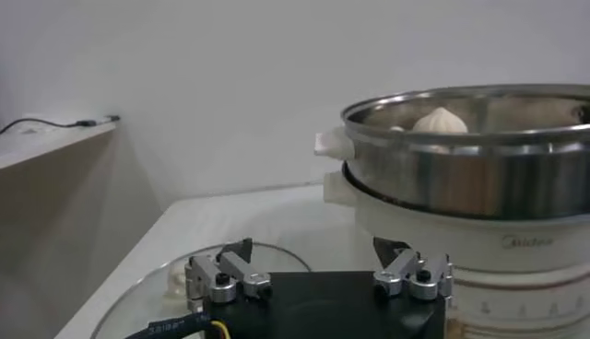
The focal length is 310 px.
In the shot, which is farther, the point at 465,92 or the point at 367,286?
the point at 465,92

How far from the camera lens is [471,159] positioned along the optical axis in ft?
0.77

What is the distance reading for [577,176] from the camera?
22.0cm

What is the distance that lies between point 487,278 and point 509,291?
0.02m

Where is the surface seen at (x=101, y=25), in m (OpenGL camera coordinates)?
(-0.404, 0.312, -0.630)

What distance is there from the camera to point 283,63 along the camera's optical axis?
2.130 ft

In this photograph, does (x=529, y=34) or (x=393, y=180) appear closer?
(x=393, y=180)

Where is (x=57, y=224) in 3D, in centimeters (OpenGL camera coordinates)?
(-62.7, -13.1, -79.5)

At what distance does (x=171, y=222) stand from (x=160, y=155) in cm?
17.8

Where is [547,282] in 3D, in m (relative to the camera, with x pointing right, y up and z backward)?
(0.213, -0.091, -0.255)

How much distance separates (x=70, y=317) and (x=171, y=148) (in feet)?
2.13

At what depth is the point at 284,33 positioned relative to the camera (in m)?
0.63

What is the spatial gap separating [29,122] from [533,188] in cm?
88.7

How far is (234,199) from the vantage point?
722 mm

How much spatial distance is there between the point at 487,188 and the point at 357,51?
485mm

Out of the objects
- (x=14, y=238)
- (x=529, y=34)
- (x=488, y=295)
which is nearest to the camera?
(x=488, y=295)

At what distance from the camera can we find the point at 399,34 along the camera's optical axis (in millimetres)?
624

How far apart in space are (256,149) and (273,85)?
0.501ft

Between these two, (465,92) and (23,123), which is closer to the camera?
(465,92)

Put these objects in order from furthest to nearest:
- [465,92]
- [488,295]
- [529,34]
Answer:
[529,34] > [465,92] > [488,295]

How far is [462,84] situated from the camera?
65.6 centimetres

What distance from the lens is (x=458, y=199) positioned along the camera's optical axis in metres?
0.25

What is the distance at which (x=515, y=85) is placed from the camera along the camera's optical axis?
422 millimetres
